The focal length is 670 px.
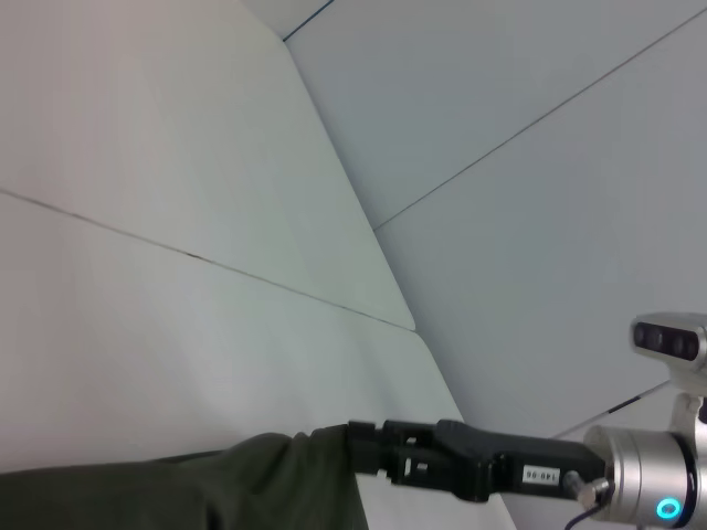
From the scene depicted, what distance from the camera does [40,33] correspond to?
0.509 m

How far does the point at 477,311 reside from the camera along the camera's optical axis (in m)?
0.883

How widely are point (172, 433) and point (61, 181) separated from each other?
177 mm

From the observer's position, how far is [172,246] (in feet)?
1.652

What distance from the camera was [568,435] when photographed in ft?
2.663

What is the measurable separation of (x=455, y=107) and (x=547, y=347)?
0.350m

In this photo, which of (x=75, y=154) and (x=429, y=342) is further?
(x=429, y=342)

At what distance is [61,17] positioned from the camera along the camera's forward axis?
54.8 cm

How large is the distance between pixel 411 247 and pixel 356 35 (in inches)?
13.56

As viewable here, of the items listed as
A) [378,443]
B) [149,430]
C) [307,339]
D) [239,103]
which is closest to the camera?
[149,430]

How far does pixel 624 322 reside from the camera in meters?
0.800

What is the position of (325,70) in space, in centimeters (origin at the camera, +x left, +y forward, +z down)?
(3.2, 104.7, -30.9)

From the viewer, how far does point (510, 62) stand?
90.8cm

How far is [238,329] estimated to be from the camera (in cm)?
51.7

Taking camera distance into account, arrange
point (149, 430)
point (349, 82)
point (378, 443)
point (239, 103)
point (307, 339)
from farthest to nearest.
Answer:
point (349, 82) → point (239, 103) → point (307, 339) → point (378, 443) → point (149, 430)

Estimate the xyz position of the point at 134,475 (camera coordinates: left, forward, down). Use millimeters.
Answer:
(94, 303, 92)

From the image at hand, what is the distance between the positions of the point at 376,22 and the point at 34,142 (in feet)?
2.268

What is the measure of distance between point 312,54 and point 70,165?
67.9 centimetres

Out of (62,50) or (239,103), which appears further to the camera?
(239,103)

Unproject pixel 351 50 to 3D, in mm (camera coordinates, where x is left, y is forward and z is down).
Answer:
(-9, 1028, -333)

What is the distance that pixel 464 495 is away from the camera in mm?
436

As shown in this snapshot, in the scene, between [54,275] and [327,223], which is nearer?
[54,275]

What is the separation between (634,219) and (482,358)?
0.251 metres
